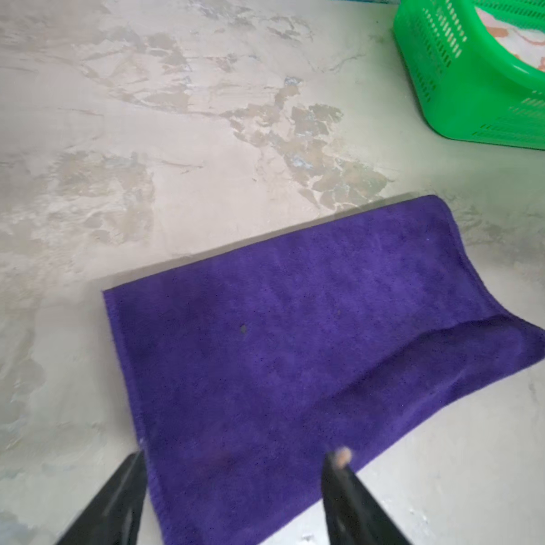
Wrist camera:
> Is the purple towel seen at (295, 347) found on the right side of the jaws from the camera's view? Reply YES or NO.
YES.
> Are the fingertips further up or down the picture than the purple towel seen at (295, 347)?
Down.
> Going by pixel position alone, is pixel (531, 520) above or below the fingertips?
Below.
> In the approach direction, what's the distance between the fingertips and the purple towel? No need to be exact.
11 cm.
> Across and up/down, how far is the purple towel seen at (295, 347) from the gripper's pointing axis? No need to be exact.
5 cm right, then 6 cm down.
